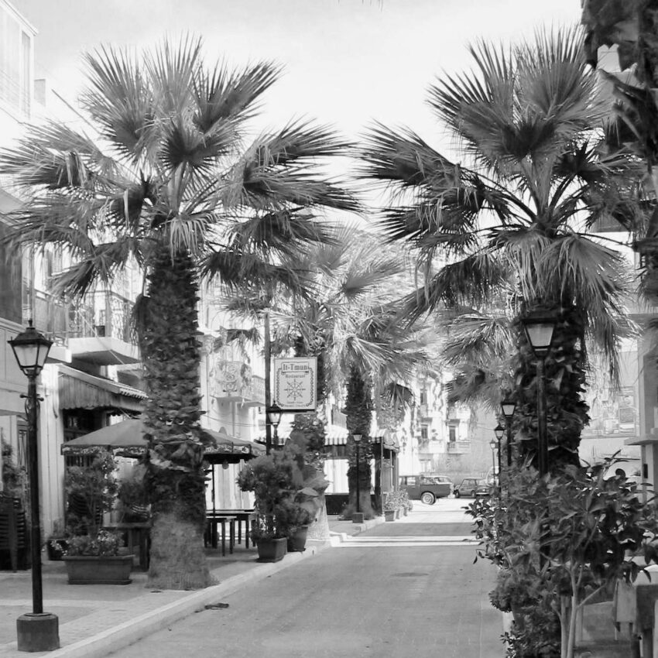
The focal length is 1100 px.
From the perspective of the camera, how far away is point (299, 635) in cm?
1188

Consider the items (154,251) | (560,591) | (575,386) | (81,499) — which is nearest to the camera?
(560,591)

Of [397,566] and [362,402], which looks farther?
[362,402]

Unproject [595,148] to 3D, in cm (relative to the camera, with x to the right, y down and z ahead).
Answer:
(294, -199, 1218)

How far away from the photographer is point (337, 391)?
1374 inches

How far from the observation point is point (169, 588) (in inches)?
598

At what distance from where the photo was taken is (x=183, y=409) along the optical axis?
15445mm

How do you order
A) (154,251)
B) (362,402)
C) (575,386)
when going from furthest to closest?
1. (362,402)
2. (154,251)
3. (575,386)

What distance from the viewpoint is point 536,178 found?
12.4 meters

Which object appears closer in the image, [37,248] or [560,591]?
[560,591]

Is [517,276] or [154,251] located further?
[154,251]

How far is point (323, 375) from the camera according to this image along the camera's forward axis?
2789 centimetres

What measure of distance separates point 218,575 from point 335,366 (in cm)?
1212

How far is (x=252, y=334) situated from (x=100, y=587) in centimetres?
1509

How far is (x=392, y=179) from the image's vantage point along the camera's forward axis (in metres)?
12.9

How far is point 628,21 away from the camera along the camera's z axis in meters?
4.97

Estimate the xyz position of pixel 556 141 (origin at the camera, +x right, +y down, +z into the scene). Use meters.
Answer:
(2.42, -2.00, 11.77)

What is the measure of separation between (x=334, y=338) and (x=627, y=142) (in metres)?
22.6

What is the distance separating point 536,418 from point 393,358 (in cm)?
2074

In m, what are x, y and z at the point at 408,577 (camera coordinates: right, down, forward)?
(1.32, 4.14, 18.39)

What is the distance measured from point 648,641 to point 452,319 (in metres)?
17.0

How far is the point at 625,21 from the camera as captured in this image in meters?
4.98

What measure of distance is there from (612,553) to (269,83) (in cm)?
988
